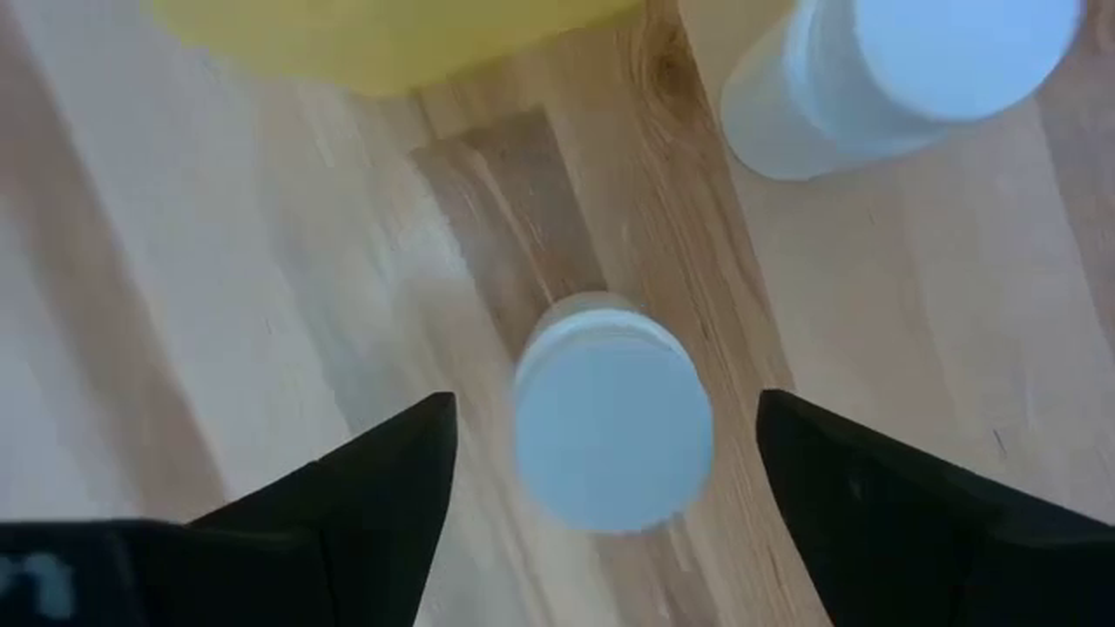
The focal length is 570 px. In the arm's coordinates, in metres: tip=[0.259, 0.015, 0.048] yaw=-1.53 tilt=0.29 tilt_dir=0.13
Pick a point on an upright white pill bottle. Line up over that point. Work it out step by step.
Upright white pill bottle: at (610, 438)
Spot straight below the gripper: (613, 417)
Offset right in the image ≈ -0.001 m
Offset up in the image ≈ -0.001 m
Image right, in the arm's axes = (cos(yaw), sin(yaw)) = (cos(-1.53), sin(-1.53)) = (0.041, -0.999)
Image up, in the arm's axes = (-sin(yaw), cos(yaw)) = (0.999, 0.041)
Move = offset right × image right + offset up × image up = -0.001 × (0.041, -0.999) + (-0.001) × (0.999, 0.041) = (-0.001, 0.001) m
Goal = tip + move = (0.259, 0.015) + (-0.001, 0.001) = (0.258, 0.016) m
Length of the move = √((-0.001)² + 0.001²) = 0.001 m
Lined up to begin with (within 0.02 m)? 0.001 < 0.02, so yes
